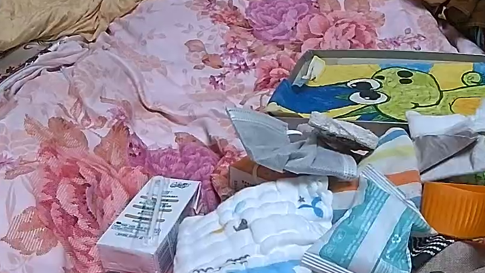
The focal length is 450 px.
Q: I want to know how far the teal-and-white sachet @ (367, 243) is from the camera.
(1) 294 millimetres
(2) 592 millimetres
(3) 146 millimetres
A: (1) 294 millimetres
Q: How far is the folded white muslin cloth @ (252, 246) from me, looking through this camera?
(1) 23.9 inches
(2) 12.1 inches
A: (2) 12.1 inches
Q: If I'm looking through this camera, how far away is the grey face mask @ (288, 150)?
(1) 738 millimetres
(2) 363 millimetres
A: (2) 363 millimetres
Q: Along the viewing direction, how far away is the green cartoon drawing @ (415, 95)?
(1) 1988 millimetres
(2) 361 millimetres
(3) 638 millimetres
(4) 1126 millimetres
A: (3) 638 millimetres
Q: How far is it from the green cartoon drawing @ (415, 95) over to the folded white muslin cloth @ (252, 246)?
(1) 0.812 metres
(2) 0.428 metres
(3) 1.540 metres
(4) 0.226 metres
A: (2) 0.428 metres
